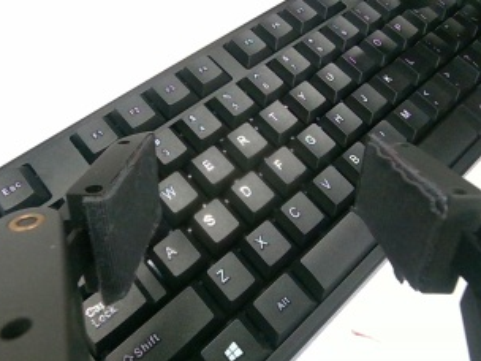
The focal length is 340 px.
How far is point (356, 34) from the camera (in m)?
0.177
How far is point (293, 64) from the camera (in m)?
0.165
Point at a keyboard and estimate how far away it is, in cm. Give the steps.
Position in the image: (257, 143)
Edges: (229, 35), (370, 273)
Apparent size = sqrt((370 - 229)^2 + (273 - 35)^2) = 277 px
Actual size ≈ 13.0 cm
Depth = focal length * actual size / apparent size = 340 * 13.0 / 277 = 16.0 cm
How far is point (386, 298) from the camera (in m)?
0.144
